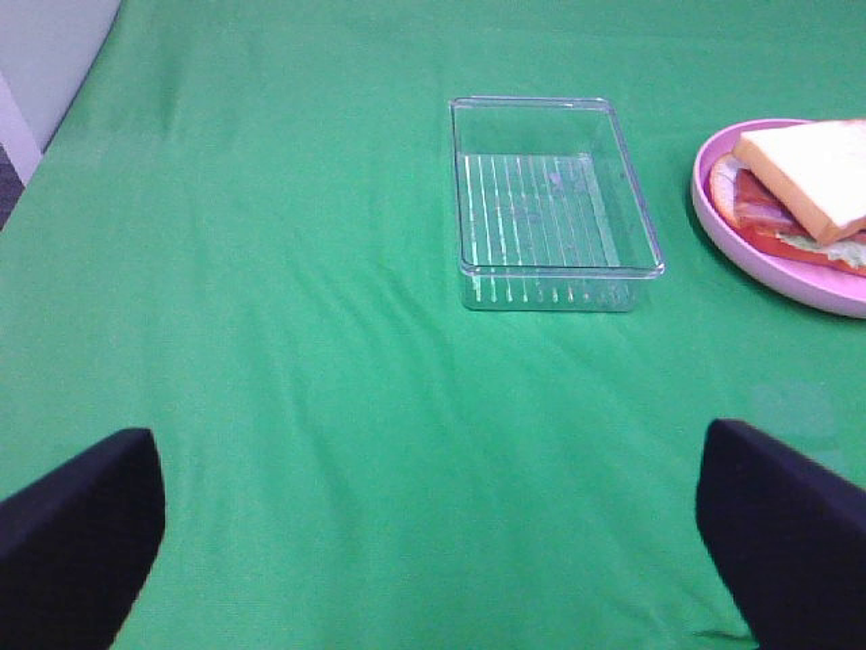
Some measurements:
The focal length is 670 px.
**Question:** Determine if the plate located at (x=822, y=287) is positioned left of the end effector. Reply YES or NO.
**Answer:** NO

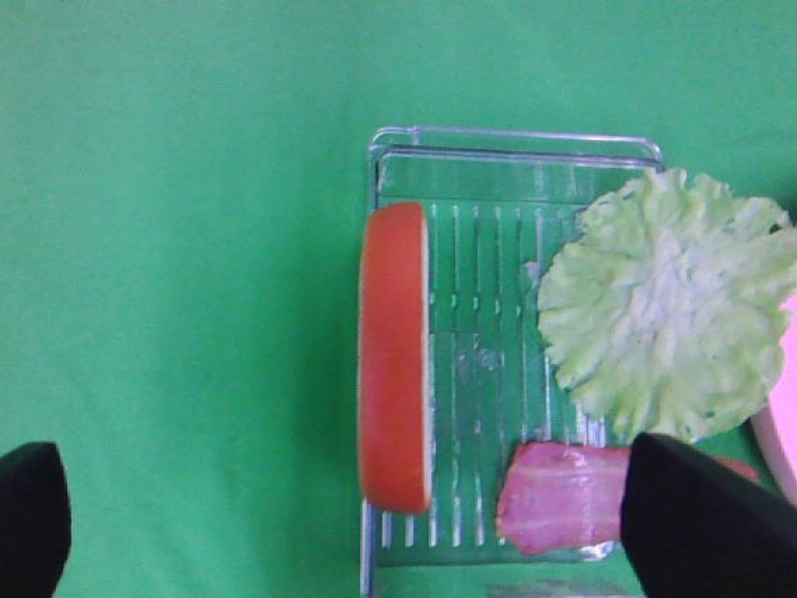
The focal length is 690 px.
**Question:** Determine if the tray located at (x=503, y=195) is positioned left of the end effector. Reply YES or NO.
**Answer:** NO

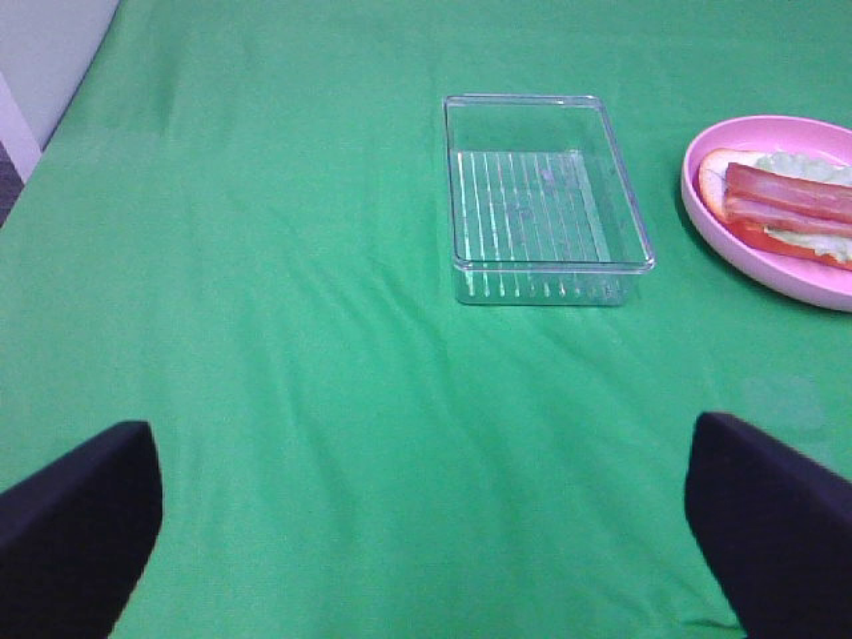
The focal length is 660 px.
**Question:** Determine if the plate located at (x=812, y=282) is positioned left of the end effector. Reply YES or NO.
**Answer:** NO

